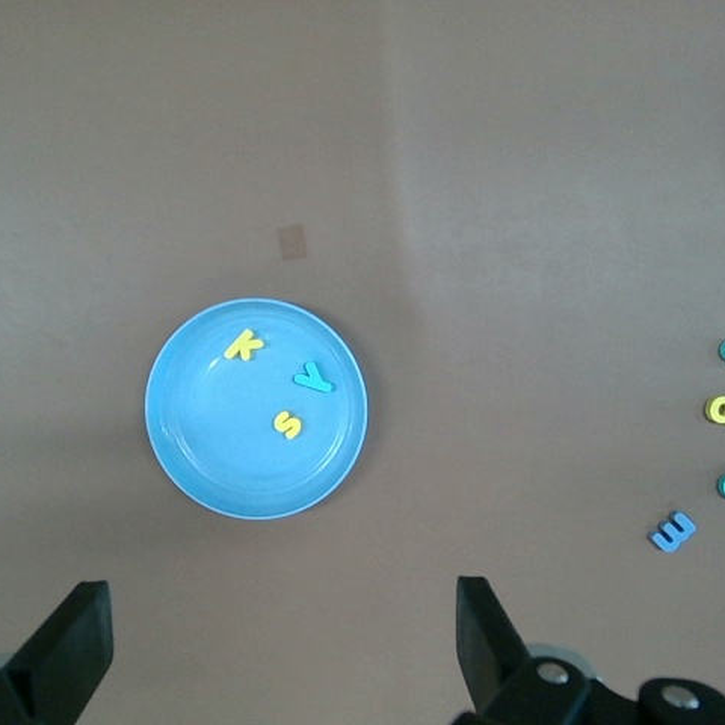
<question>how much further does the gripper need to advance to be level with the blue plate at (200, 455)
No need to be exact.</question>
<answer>To be level with the blue plate, the gripper must still advance 37 cm.</answer>
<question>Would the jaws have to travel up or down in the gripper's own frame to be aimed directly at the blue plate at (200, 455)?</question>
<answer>In the tool frame, the vertical direction toward the blue plate at (200, 455) is down.</answer>
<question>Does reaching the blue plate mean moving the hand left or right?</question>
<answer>Relative to the end effector, the blue plate falls on the left.</answer>
